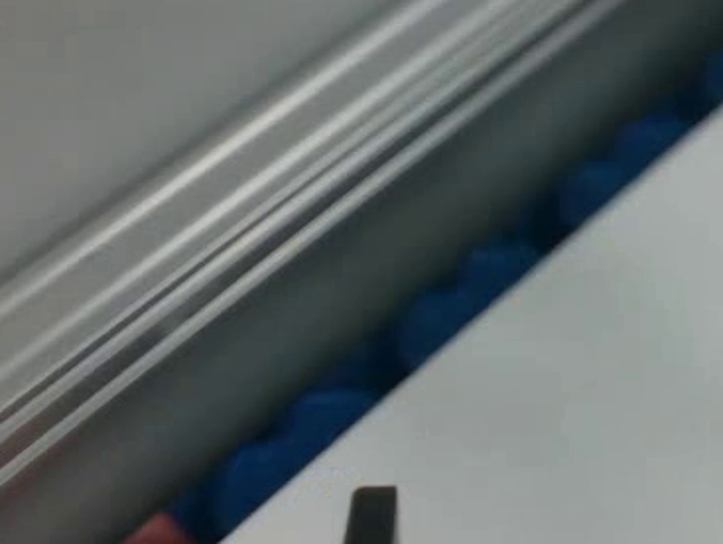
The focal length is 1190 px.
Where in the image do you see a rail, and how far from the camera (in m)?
<219, 304>, 0.624 m
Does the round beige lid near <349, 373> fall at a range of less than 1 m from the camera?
This photo doesn't show any round beige lid.
